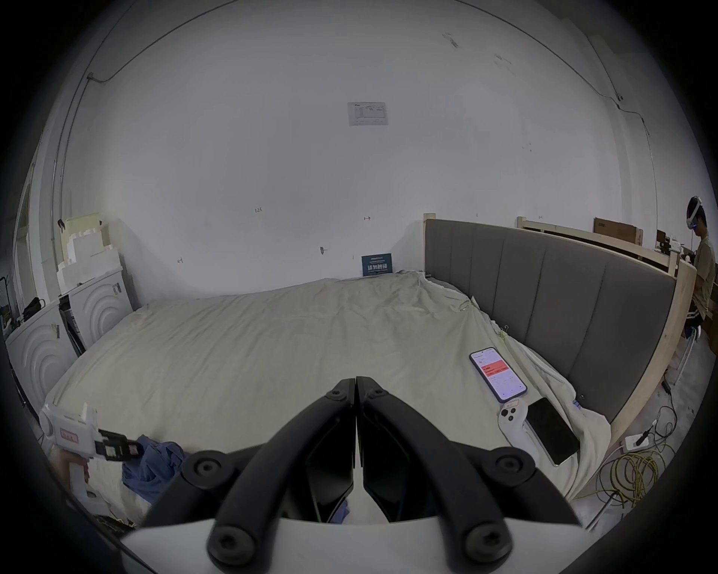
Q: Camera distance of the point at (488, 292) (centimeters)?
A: About 59.4 centimeters from the camera.
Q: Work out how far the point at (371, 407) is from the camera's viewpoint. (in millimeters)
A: I'd estimate 76 millimeters.
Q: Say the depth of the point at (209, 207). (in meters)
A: I'd say 1.004 meters.
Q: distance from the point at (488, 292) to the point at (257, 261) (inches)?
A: 45.8 inches or so.
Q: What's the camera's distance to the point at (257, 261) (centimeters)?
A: Looks like 115.0 centimeters.
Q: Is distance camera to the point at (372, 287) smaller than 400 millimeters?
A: no
